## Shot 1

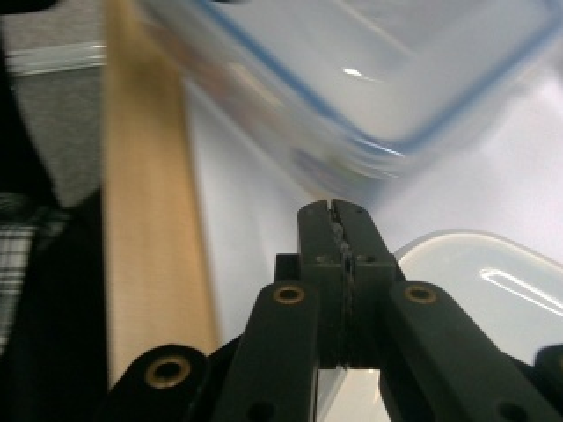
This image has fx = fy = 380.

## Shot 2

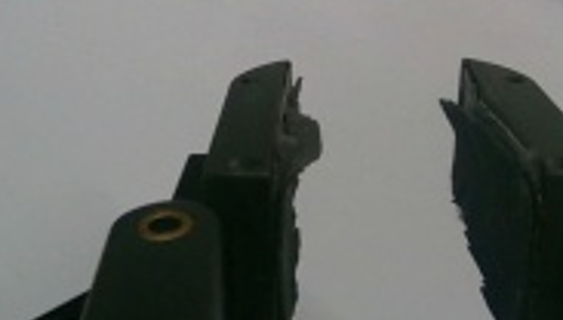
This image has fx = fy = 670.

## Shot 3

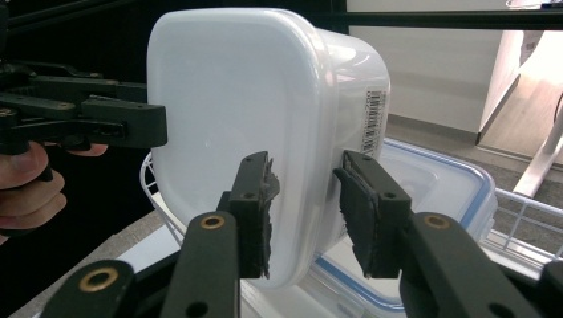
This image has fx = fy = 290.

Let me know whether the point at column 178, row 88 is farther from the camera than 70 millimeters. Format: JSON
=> {"answer": true}
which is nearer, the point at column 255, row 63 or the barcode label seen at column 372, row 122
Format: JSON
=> {"answer": "point at column 255, row 63"}
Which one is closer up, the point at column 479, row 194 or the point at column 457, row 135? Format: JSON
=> {"answer": "point at column 479, row 194"}
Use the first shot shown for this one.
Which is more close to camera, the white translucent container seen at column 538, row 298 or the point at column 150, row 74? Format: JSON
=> {"answer": "white translucent container seen at column 538, row 298"}
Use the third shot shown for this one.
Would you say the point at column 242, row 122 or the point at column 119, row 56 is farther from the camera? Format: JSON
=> {"answer": "point at column 119, row 56"}
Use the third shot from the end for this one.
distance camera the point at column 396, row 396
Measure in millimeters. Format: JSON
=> {"answer_mm": 68}
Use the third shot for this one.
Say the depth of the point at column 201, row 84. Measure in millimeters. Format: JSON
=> {"answer_mm": 155}
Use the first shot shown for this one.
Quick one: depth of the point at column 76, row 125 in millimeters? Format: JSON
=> {"answer_mm": 1023}
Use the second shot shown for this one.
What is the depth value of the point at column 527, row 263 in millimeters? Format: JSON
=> {"answer_mm": 77}
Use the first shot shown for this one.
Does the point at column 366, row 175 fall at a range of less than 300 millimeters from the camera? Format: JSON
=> {"answer": true}
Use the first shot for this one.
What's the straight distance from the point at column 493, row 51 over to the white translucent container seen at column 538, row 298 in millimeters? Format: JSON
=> {"answer_mm": 110}
